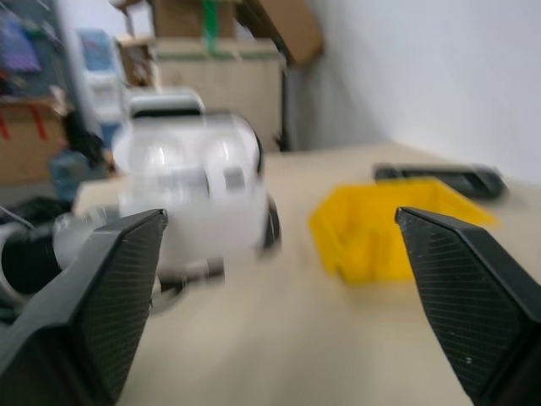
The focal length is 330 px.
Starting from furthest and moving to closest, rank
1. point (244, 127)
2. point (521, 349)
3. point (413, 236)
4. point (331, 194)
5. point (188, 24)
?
point (188, 24), point (331, 194), point (244, 127), point (413, 236), point (521, 349)

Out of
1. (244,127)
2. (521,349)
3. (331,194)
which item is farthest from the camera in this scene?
(331,194)

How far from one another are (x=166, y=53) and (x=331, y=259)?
846 millimetres

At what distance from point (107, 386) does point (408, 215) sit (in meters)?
0.09

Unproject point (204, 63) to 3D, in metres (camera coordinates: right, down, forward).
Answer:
(-0.187, -0.421, 0.998)

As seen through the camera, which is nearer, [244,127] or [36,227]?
[244,127]

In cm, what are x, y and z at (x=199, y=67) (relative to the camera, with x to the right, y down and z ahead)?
(-20.0, -40.8, 99.8)

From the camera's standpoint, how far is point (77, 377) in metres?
0.06

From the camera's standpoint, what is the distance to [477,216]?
359 mm

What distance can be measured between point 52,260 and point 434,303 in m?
0.27

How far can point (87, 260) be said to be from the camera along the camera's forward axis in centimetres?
6.7

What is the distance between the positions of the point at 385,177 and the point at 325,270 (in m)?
0.28

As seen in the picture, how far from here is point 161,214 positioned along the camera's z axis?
102 millimetres

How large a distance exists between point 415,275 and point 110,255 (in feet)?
0.26

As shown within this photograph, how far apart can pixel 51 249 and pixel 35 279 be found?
27mm

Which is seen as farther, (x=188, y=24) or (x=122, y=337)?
(x=188, y=24)

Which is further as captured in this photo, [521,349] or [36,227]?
[36,227]

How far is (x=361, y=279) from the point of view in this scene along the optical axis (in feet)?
1.18

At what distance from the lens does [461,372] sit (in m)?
0.07

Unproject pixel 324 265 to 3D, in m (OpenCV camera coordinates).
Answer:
(0.067, 0.072, 0.387)

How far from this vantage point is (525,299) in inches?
2.29

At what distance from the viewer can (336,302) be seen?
0.33 metres

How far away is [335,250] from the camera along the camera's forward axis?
36.0 cm
